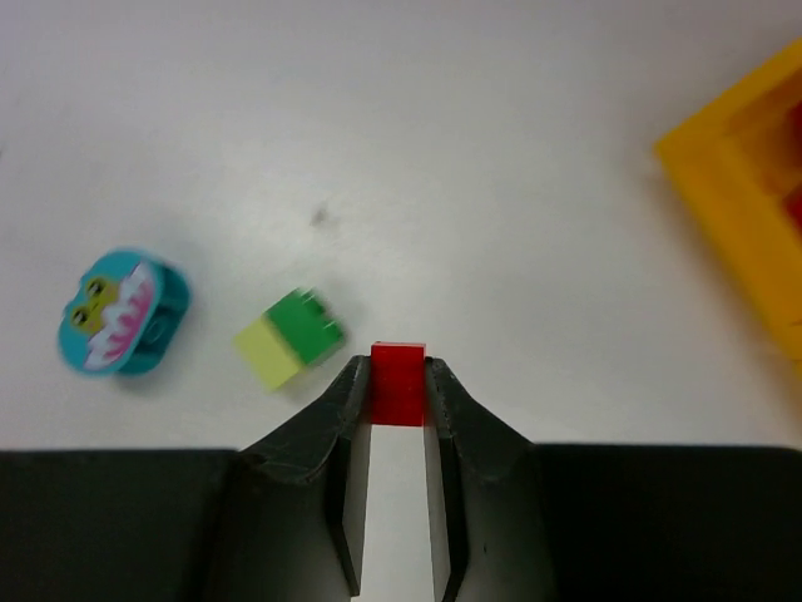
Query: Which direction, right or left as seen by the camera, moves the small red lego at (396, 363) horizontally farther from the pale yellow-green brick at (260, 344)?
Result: right
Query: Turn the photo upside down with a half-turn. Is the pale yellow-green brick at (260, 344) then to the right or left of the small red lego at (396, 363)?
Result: right
